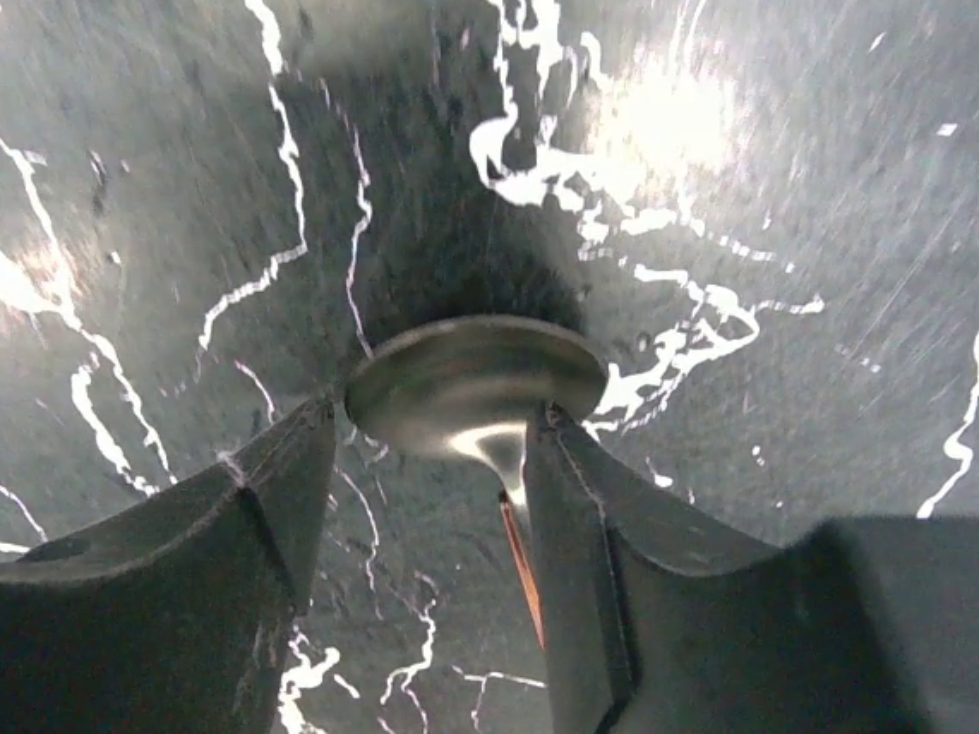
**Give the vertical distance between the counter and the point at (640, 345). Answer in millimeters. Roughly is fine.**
0 millimeters

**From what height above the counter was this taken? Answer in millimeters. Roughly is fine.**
128 millimeters

